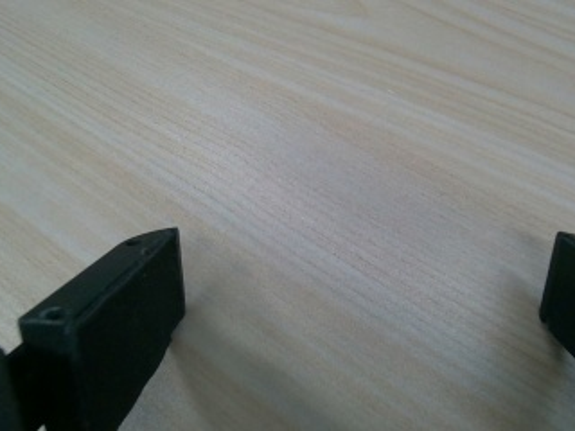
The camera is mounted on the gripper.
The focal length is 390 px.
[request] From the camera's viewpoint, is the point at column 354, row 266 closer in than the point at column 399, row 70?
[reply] Yes.
